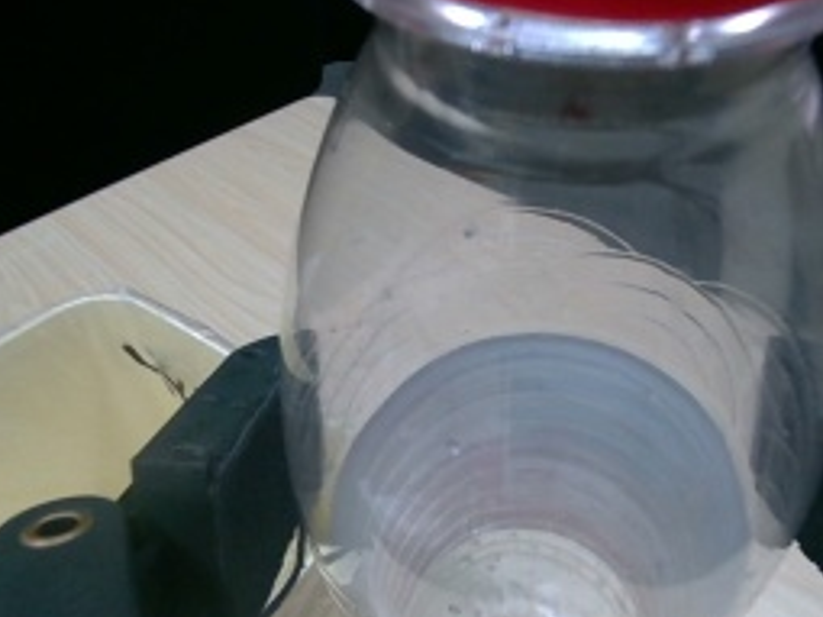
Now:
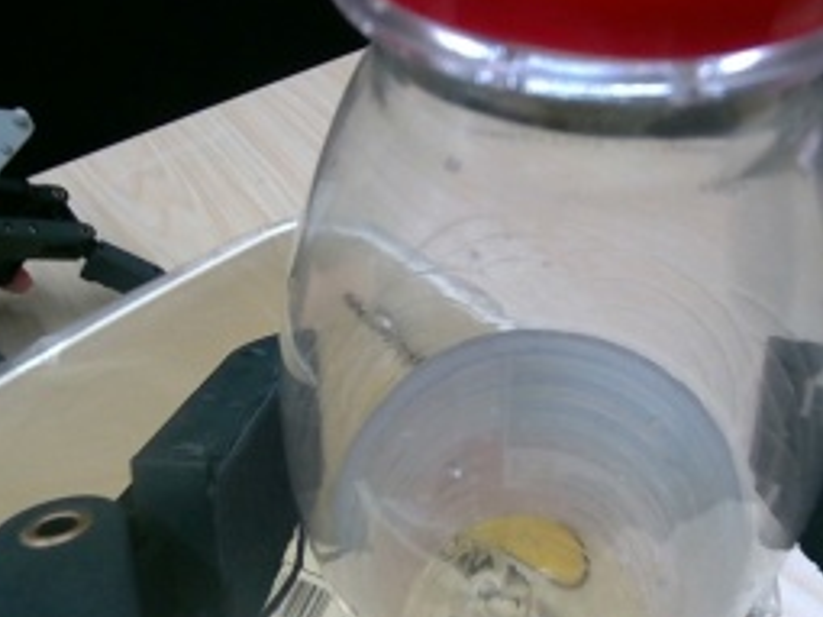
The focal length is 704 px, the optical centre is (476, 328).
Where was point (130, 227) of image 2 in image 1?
out of view
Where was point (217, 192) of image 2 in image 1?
[52, 287]
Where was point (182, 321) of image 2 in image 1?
out of view
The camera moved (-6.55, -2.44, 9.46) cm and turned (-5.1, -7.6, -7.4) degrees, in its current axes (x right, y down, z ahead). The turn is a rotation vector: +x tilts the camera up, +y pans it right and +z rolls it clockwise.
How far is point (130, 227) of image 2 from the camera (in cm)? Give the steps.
Match in image 1: out of view, so can't triangulate
Estimated depth ≈ 40.2 cm
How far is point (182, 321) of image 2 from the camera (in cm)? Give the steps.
Match in image 1: out of view, so can't triangulate
Estimated depth ≈ 19.0 cm
